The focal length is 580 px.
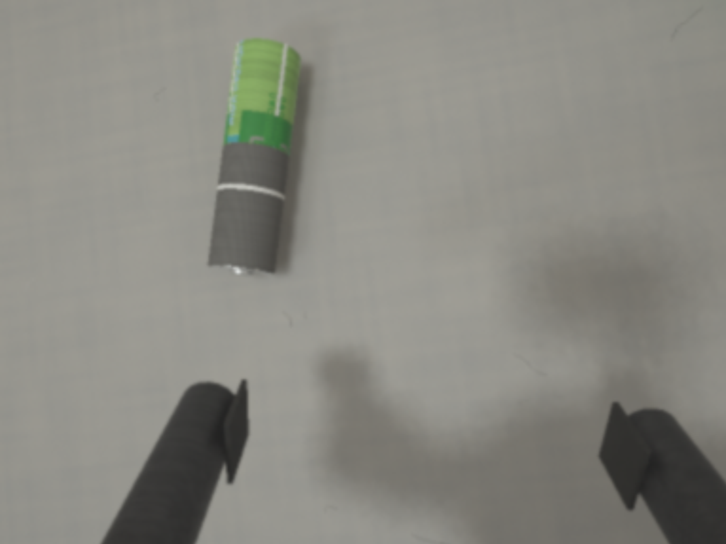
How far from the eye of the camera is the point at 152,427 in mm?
190

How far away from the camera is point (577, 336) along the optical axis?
0.176m

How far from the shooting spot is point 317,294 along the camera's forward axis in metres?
0.187

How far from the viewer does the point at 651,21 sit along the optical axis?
7.19 inches

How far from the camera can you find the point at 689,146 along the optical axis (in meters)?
0.178

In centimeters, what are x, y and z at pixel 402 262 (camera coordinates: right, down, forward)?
(1.3, -0.3, 18.5)

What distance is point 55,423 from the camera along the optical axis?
194 millimetres

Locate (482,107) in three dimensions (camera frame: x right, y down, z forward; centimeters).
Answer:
(3.8, -5.2, 18.7)

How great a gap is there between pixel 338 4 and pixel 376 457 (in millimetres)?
149

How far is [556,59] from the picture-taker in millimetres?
185

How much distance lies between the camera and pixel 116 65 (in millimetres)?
204

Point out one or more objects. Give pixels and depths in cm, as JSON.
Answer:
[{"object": "battery", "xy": [254, 158], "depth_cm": 17.3}]
